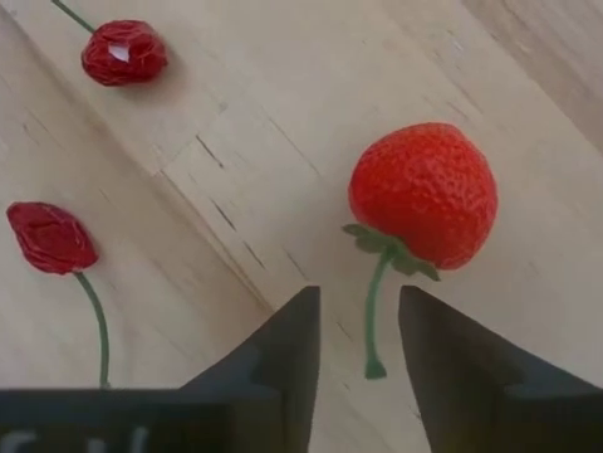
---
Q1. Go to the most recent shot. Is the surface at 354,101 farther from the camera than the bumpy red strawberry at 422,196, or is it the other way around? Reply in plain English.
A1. Of the surface at 354,101 and the bumpy red strawberry at 422,196, the more remote from the camera is the surface at 354,101.

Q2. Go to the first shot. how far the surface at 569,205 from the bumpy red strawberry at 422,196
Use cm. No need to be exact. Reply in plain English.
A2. Measured point to point, the surface at 569,205 and the bumpy red strawberry at 422,196 are 6 cm apart.

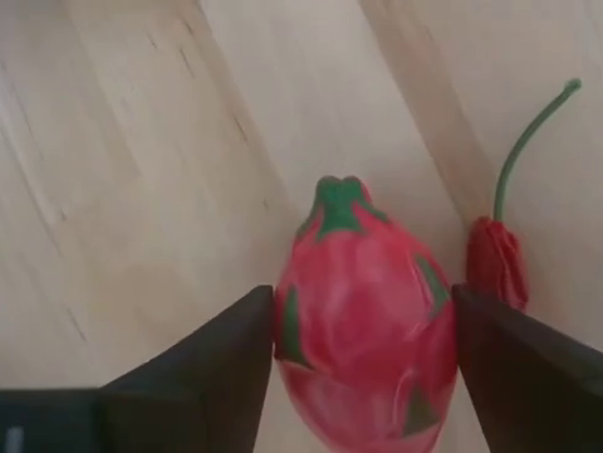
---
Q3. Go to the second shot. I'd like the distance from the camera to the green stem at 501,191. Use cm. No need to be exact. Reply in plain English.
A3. Looking through the camera, the green stem at 501,191 is about 11 cm away.

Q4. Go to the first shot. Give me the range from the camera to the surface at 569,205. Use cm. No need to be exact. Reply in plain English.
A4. Seen from the camera, the surface at 569,205 lies at a depth of 12 cm.

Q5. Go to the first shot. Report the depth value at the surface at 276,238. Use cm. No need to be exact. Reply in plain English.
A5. The depth of the surface at 276,238 is 13 cm.

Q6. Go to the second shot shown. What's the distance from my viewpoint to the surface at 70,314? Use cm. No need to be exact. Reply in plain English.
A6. The z-distance from the camera to the surface at 70,314 is 16 cm.

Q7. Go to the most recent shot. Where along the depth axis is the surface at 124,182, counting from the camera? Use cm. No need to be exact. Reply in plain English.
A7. The z-distance from the camera to the surface at 124,182 is 15 cm.

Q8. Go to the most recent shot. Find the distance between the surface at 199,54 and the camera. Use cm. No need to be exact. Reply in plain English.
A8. From the lens, the surface at 199,54 is about 14 cm away.

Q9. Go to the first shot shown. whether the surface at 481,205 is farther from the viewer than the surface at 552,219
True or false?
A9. False.

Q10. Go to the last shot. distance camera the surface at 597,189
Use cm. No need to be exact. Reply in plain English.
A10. The surface at 597,189 sits 11 cm from the camera.

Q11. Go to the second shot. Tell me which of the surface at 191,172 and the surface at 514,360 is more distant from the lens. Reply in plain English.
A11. When the surface at 191,172 and the surface at 514,360 are compared by camera distance, the farther is the surface at 191,172.

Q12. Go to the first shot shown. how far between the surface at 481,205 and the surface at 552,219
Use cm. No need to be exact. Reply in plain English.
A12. The actual distance between the surface at 481,205 and the surface at 552,219 is close to 4 cm.

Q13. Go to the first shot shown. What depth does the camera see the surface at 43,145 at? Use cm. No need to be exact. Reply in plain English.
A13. The camera sees the surface at 43,145 at a depth of 15 cm.

